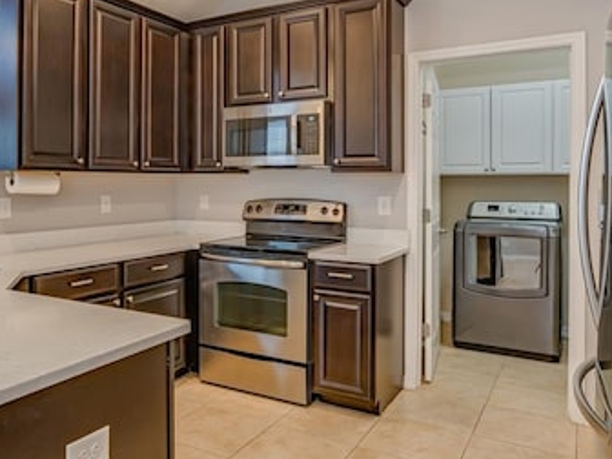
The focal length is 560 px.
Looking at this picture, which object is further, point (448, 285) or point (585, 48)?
point (448, 285)

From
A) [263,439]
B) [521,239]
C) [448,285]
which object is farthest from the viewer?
[448,285]

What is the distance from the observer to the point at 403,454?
2892 millimetres

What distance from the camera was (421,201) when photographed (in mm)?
3769

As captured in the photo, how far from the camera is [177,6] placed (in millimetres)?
3882

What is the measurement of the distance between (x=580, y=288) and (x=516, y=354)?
1406 mm

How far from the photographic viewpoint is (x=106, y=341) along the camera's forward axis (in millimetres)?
1310

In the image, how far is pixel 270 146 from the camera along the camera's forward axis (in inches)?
147

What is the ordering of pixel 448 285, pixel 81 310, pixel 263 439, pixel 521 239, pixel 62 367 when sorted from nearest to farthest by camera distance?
pixel 62 367 < pixel 81 310 < pixel 263 439 < pixel 521 239 < pixel 448 285

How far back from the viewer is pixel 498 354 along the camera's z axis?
4.63m

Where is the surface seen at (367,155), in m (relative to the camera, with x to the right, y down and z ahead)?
(0.35, -0.46, 3.51)

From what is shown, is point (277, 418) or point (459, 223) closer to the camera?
point (277, 418)

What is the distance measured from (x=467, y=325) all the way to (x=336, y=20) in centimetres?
261

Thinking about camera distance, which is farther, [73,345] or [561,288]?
[561,288]

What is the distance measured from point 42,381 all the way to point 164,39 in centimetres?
320

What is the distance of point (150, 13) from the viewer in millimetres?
3657

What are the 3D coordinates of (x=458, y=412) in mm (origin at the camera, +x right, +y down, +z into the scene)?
(840, 1034, 3459)

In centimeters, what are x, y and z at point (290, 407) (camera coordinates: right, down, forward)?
(-11, 103, 339)

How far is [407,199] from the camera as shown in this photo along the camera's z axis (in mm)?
3736

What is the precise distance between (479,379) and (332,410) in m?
1.20

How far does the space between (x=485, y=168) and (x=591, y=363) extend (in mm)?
3291

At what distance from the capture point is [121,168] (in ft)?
11.4

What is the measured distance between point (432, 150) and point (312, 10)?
48.7 inches
